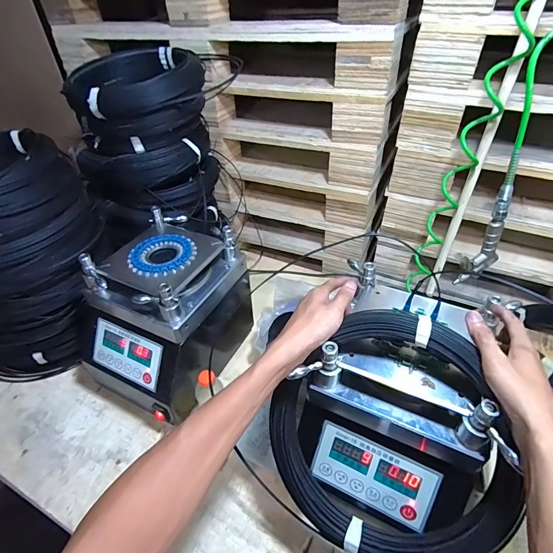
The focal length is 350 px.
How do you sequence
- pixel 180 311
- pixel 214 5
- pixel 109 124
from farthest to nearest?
pixel 214 5
pixel 109 124
pixel 180 311

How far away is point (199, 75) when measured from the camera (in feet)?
2.617

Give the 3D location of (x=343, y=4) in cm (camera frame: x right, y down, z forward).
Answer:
(13.6, -55.1, 70.1)

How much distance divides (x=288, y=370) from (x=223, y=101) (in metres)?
0.872

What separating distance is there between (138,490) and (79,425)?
1.497 feet

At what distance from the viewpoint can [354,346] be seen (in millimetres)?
451

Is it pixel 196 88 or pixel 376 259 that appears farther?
pixel 376 259

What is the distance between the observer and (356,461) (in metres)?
0.461

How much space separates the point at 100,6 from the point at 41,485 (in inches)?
51.38

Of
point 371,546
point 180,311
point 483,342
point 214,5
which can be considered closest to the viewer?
point 483,342

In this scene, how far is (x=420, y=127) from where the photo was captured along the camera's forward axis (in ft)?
2.507

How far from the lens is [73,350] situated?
76.4 centimetres

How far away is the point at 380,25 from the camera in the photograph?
2.320 feet

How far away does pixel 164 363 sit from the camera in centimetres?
58.3

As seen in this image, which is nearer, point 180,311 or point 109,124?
point 180,311

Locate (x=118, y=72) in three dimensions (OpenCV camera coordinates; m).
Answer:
(-0.403, -0.520, 0.883)

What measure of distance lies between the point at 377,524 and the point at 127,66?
1.105 metres

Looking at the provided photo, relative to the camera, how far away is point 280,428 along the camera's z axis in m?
0.459

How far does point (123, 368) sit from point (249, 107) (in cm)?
93.5

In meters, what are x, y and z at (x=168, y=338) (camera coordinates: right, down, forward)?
(-0.171, 0.098, 0.550)

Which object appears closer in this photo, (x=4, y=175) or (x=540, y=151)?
(x=4, y=175)

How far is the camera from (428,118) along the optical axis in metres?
0.748

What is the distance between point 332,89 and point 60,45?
0.938 m
